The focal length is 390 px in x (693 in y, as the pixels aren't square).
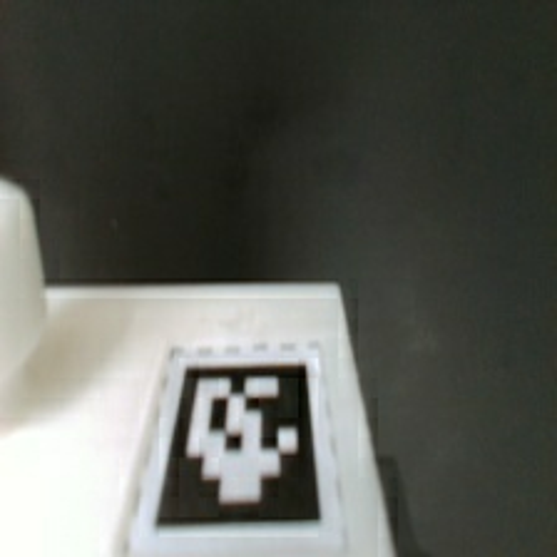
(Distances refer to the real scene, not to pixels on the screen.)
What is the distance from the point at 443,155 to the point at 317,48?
0.147ft

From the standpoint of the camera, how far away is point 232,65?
117 mm

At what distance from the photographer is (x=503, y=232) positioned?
0.132 meters

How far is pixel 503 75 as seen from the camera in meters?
0.120

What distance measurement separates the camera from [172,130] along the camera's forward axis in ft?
0.399

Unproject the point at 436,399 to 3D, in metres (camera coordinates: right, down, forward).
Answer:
(0.057, 0.026, 0.147)

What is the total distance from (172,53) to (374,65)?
6.0 centimetres

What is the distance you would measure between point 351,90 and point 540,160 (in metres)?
0.063

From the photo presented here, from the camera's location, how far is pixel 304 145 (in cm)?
12.3

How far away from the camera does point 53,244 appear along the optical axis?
130mm

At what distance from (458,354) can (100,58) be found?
13.1 centimetres

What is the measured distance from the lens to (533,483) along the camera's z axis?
6.19 inches

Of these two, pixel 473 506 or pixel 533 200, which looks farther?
pixel 473 506

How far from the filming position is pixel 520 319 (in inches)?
5.49

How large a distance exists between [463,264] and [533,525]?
7.9cm

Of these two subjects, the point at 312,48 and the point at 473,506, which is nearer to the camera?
the point at 312,48

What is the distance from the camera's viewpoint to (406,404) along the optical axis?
14.7cm

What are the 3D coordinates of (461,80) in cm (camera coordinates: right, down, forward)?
(5.4, -3.3, 12.0)

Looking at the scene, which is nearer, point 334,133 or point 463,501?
point 334,133

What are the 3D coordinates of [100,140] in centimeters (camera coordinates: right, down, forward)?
(-5.6, -2.3, 12.2)

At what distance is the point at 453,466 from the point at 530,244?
55mm
